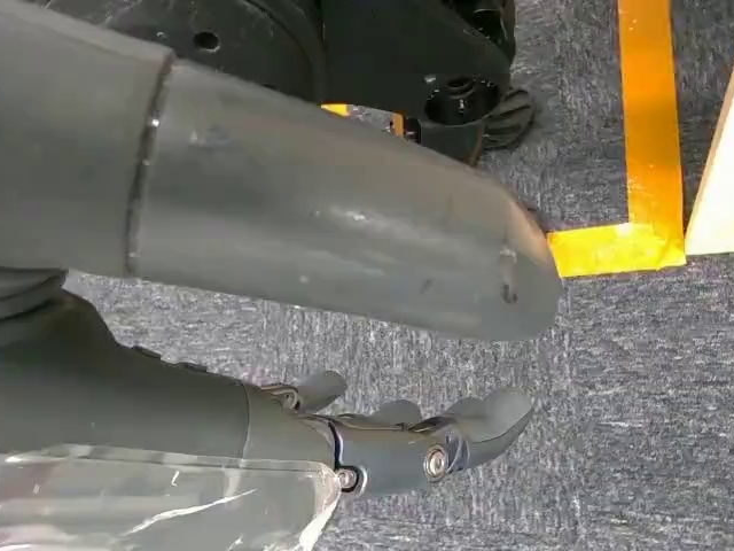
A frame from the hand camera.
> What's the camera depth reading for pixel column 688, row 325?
54.8 cm
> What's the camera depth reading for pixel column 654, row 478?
53.0 cm
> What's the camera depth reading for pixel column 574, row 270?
62.2 cm
